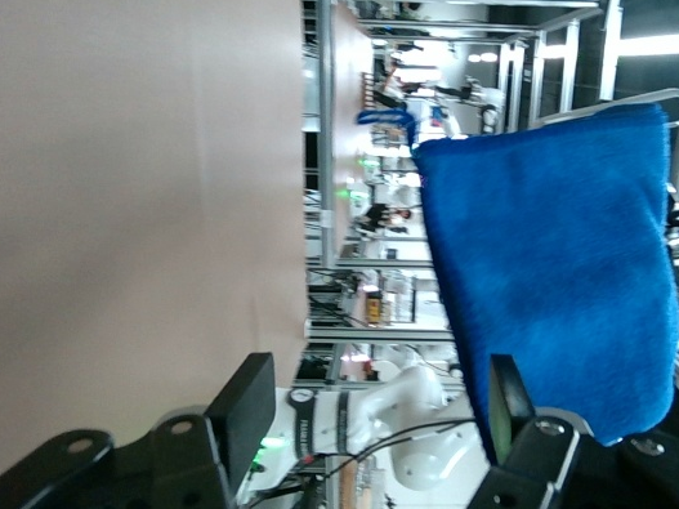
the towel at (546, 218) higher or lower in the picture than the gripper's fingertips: higher
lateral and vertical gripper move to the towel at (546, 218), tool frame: right: 7.0 centimeters, then up: 5.1 centimeters
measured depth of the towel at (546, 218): 22.4 centimeters
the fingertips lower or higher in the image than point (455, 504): higher
